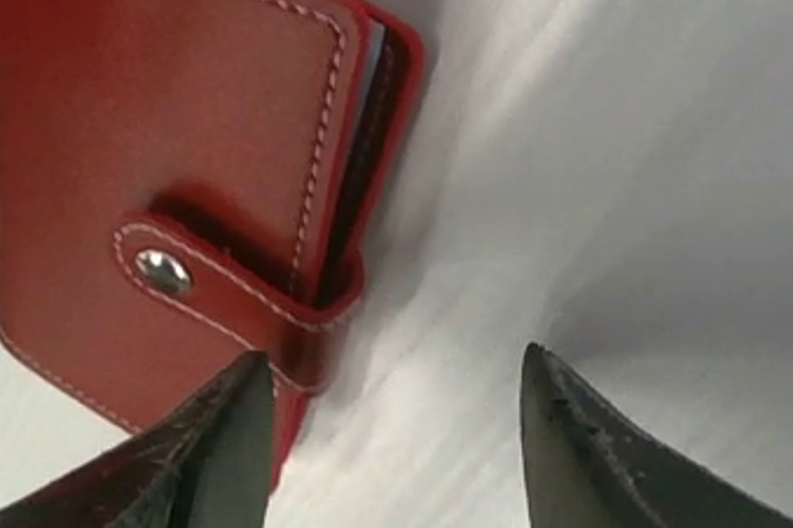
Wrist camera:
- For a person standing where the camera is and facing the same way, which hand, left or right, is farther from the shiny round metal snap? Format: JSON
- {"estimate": "right"}
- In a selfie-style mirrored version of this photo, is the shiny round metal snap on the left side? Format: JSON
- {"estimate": "no"}
